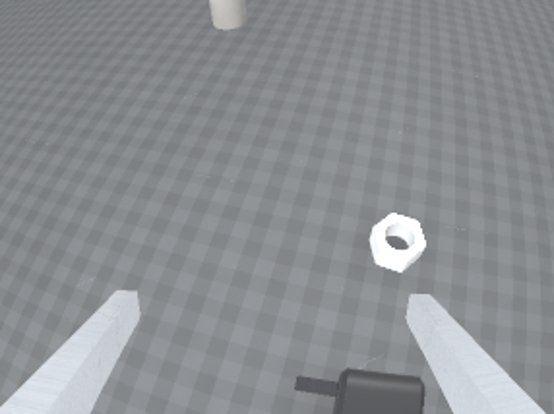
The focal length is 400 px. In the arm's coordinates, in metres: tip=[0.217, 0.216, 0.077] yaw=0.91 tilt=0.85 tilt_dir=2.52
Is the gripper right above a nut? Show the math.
Nut: at (403, 233)
Where the gripper would land, going straight down: (282, 362)
Gap right in the image ≈ 0.067 m
Gap up in the image ≈ 0.066 m
Image right, in the arm's axes = (cos(yaw), sin(yaw)) = (cos(0.91), sin(0.91)) = (0.614, 0.790)
Image up, in the arm's axes = (-sin(yaw), cos(yaw)) = (-0.790, 0.614)
Move = gap right · image right + gap up · image up = 0.067 · (0.614, 0.790) + 0.066 · (-0.790, 0.614) = (-0.011, 0.093) m
New position = tip + move = (0.217, 0.216) + (-0.011, 0.093) = (0.206, 0.309) m
Distance to move = √((-0.011)² + 0.093²) = 0.094 m
Lined up (within 0.02 m)? 0.094 ≥ 0.02, so no
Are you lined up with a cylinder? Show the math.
Cylinder: at (227, 2)
Where the gripper would land, going straight down: (282, 362)
Gap right in the image ≈ -0.045 m
Gap up in the image ≈ 0.286 m
Image right, in the arm's axes = (cos(yaw), sin(yaw)) = (cos(0.91), sin(0.91)) = (0.614, 0.790)
Image up, in the arm's axes = (-sin(yaw), cos(yaw)) = (-0.790, 0.614)
Move = gap right · image right + gap up · image up = -0.045 · (0.614, 0.790) + 0.286 · (-0.790, 0.614) = (-0.254, 0.140) m
New position = tip + move = (0.217, 0.216) + (-0.254, 0.140) = (-0.037, 0.356) m
Distance to move = √((-0.254)² + 0.140²) = 0.290 m
Lined up (within 0.02 m)? 0.290 ≥ 0.02, so no
